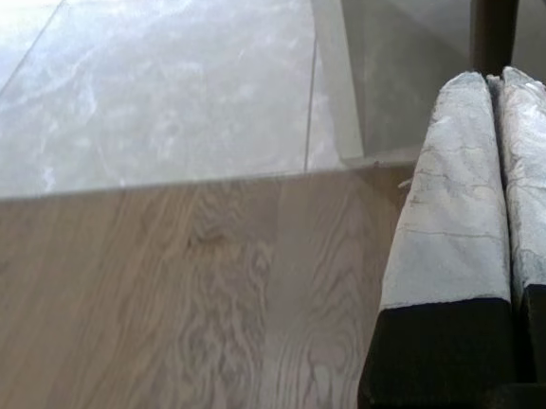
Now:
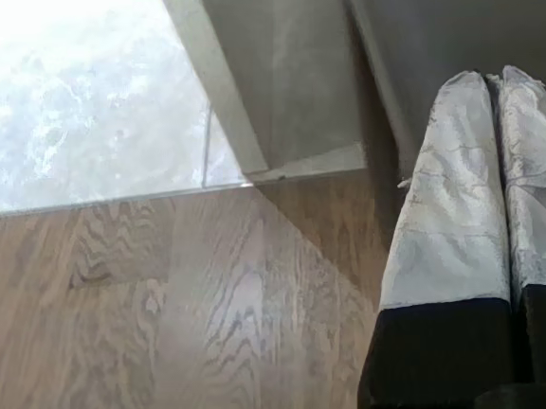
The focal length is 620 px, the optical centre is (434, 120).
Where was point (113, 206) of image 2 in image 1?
[225, 184]
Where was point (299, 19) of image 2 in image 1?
[386, 43]
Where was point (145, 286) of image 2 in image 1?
[255, 247]
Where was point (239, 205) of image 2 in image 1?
[338, 185]
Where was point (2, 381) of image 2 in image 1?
[127, 319]
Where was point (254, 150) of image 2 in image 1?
[355, 140]
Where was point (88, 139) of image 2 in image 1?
[204, 131]
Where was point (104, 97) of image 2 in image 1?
[218, 100]
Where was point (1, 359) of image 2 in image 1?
[127, 302]
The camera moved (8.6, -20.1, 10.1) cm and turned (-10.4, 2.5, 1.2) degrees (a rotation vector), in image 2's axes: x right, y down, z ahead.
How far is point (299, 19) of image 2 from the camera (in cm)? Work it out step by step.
In image 1: (386, 43)
Lens distortion: small
With the camera's turn undone = (386, 43) rotated by (10.4, -2.5, -1.2) degrees = (353, -74)
Shift in y = -74 - 19 = -93 px
Pixels from centre = -74 - 120 = -194 px
Depth = (focal length × move down - pixels from centre × move ahead) / shift = (620 × (-20.1) - (-194) × 10.1) / (-93) = (-12462 - (-1959.4)) / (-93) = -10502.6 / (-93) = 112.9 cm
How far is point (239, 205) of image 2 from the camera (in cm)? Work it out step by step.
In image 1: (338, 185)
Lens distortion: small
With the camera's turn undone = (338, 185) rotated by (10.4, -2.5, -1.2) degrees = (311, 74)
Shift in y = 74 - 205 = -131 px
Pixels from centre = 74 - 120 = -46 px
Depth = (focal length × move down - pixels from centre × move ahead) / shift = (620 × (-20.1) - (-46) × 10.1) / (-131) = (-12462 - (-464.6)) / (-131) = -11997.4 / (-131) = 91.6 cm
